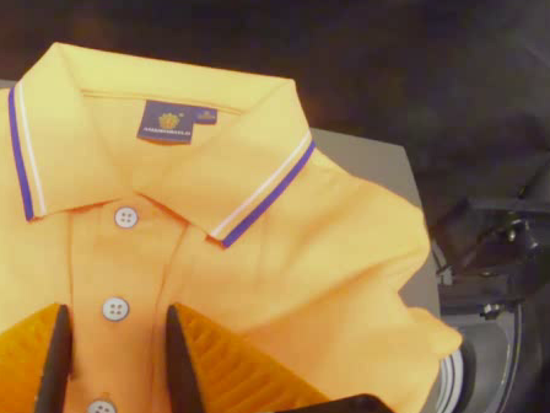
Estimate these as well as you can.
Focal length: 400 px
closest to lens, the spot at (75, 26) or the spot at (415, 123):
The spot at (75, 26)
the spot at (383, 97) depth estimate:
69.7 centimetres
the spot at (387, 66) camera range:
62.9 centimetres
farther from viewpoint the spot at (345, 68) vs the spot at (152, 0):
The spot at (345, 68)
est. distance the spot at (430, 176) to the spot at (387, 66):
37.3 centimetres
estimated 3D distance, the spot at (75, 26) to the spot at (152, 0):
12.1 centimetres
